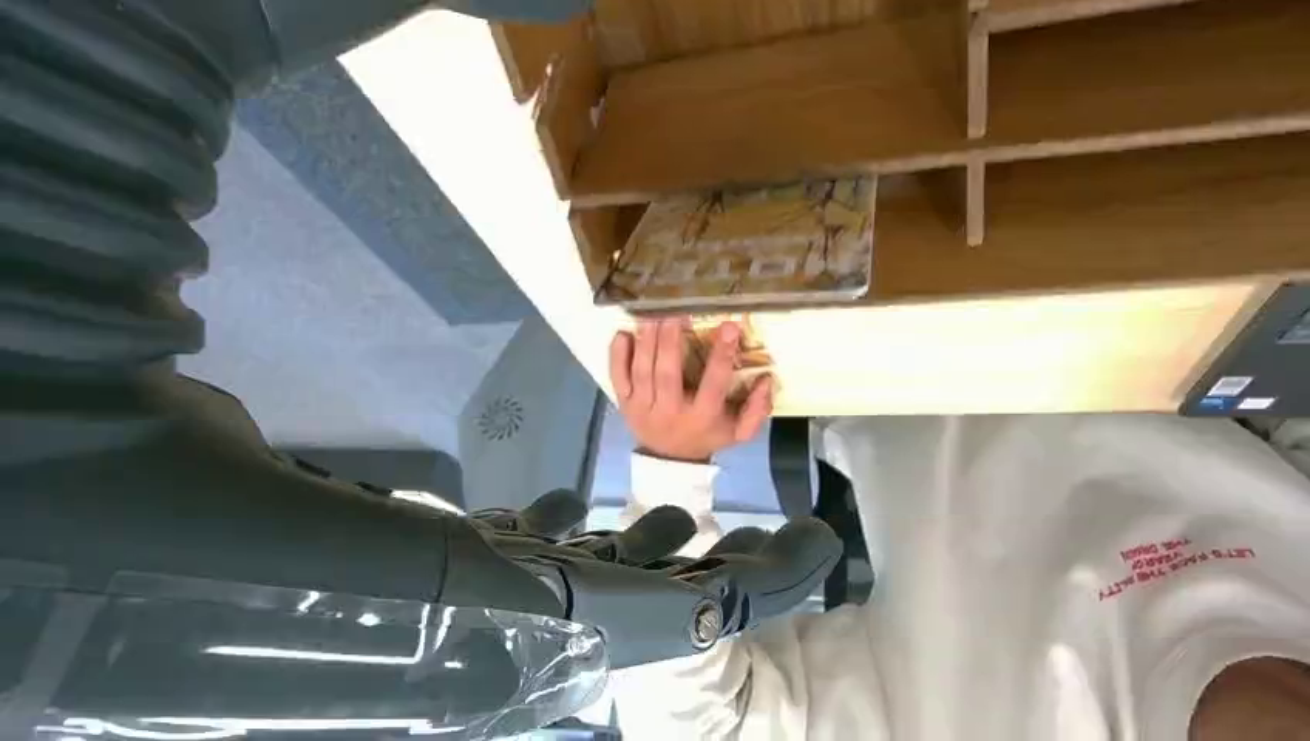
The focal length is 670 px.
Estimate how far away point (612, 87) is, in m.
0.199
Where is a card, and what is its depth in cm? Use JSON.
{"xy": [746, 246], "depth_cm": 14.3}
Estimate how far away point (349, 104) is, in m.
1.242
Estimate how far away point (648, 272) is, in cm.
14.4
